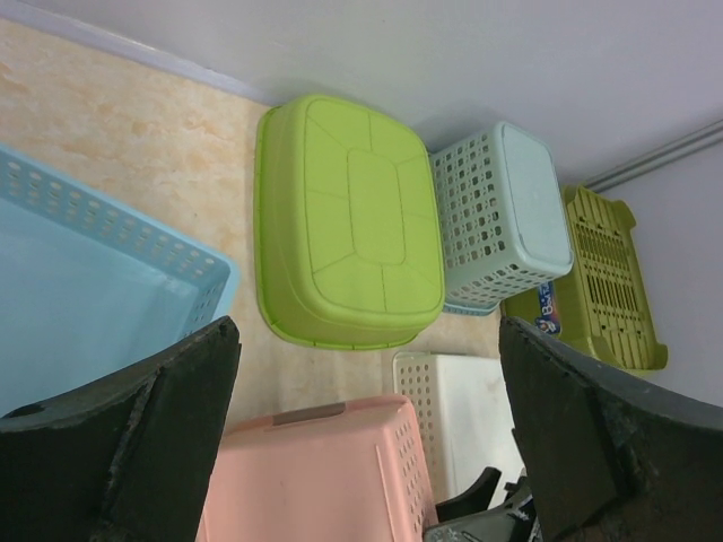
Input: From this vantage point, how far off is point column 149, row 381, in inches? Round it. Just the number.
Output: 4
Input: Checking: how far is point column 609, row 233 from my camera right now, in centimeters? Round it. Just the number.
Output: 84
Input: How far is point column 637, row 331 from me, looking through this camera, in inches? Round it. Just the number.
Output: 31
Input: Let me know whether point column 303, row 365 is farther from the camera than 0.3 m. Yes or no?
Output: Yes.
